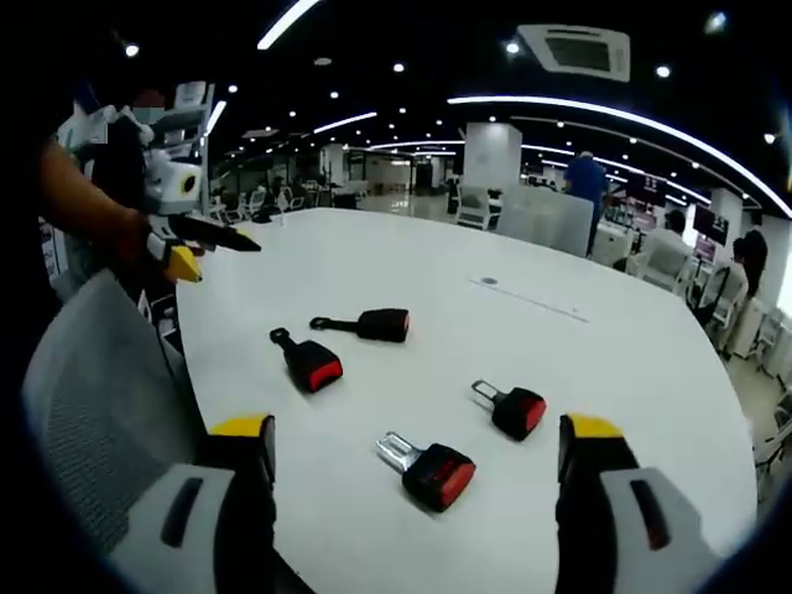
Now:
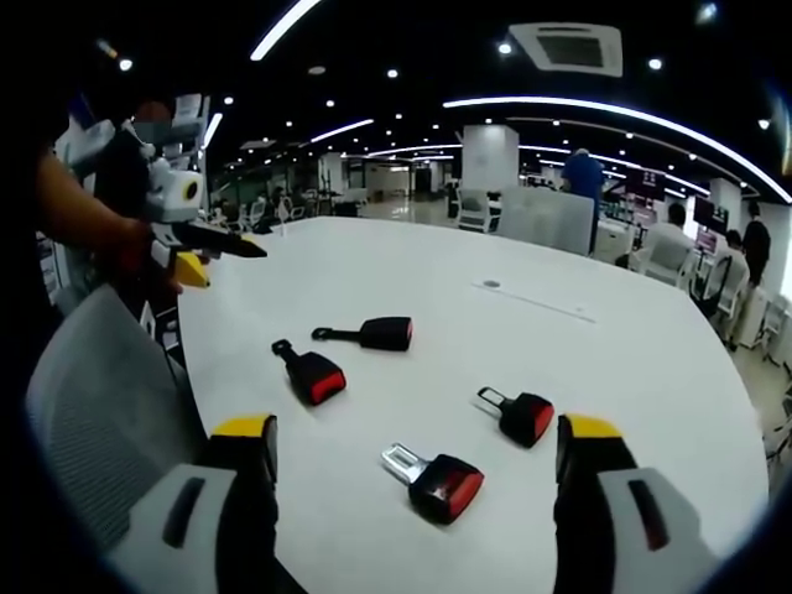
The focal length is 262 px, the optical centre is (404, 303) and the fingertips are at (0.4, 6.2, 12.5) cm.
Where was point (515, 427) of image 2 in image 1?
[507, 420]
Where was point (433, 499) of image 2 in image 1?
[426, 488]
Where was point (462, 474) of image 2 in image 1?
[454, 464]
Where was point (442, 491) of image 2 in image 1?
[435, 480]
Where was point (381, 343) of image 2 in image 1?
[378, 334]
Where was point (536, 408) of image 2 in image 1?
[528, 403]
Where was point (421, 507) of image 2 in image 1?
[414, 496]
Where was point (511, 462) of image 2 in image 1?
[503, 453]
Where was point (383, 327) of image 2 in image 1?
[380, 318]
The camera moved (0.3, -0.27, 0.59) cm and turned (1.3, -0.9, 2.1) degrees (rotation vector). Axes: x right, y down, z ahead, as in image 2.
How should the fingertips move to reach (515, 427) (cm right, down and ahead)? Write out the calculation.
Match in image 1: (507, 420)
Lens distortion: too large to triangulate
Depth ~ 21.7 cm
Right of the camera ~ 10.7 cm
Down from the camera ~ 12.0 cm
From the fingertips = (right, down, depth) - fingertips = (10.7, 12.0, 21.7) - (0.4, 6.2, 12.5) = (10.3, 5.8, 9.2) cm
Between the fingers? no
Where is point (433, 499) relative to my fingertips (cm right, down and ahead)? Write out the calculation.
Match in image 1: (426, 488)
Lens distortion: too large to triangulate
Depth ~ 15.2 cm
Right of the camera ~ 2.1 cm
Down from the camera ~ 14.4 cm
From the fingertips = (right, down, depth) - fingertips = (2.1, 14.4, 15.2) - (0.4, 6.2, 12.5) = (1.7, 8.2, 2.7) cm
Between the fingers? no
